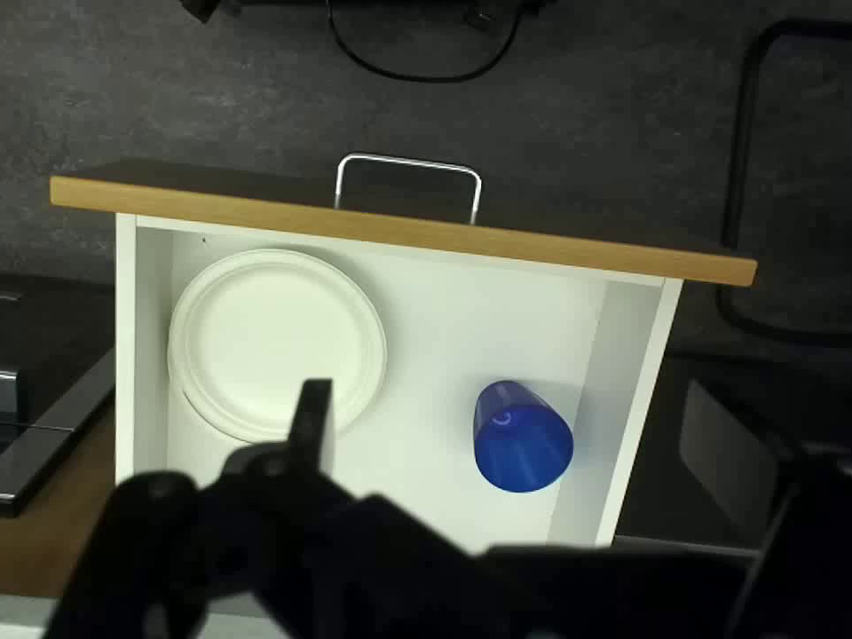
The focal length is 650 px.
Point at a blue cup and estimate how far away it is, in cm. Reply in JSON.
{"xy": [523, 436], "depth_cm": 50.3}
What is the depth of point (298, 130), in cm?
121.7
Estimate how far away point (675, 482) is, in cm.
76.6
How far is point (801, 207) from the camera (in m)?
1.207
